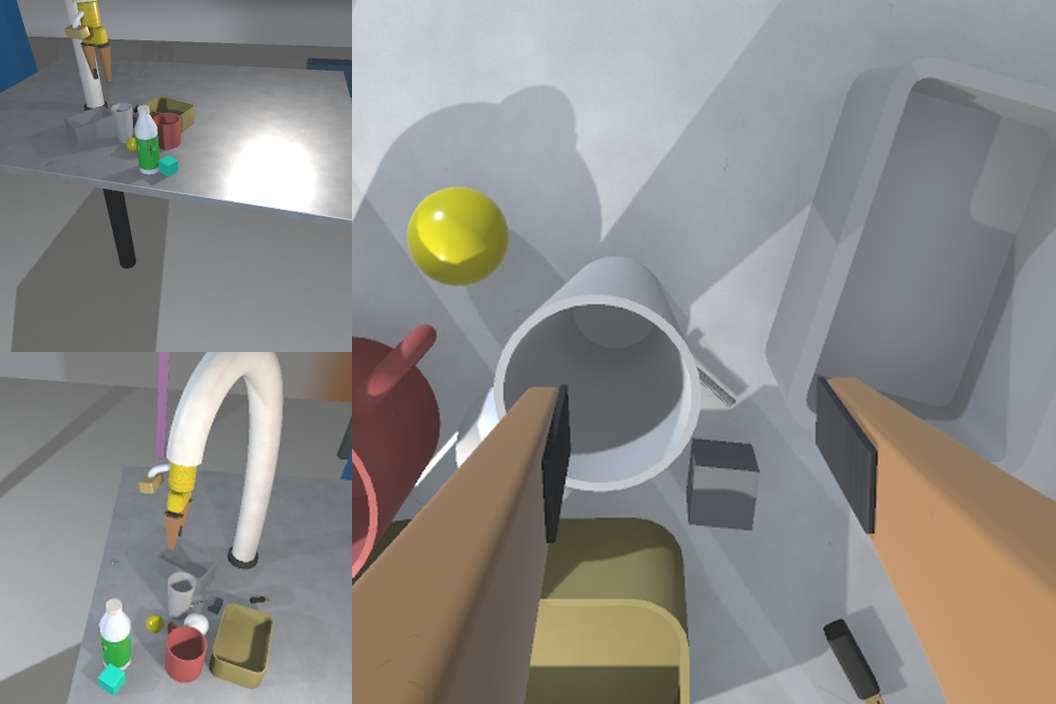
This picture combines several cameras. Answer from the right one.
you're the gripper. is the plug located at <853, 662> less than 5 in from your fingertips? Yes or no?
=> No
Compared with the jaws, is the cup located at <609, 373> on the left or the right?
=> Left
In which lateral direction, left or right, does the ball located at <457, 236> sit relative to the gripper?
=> Left
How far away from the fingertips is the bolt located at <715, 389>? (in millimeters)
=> 212 mm
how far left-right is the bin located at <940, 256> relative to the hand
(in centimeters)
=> 13 cm right
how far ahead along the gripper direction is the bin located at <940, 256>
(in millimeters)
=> 199 mm
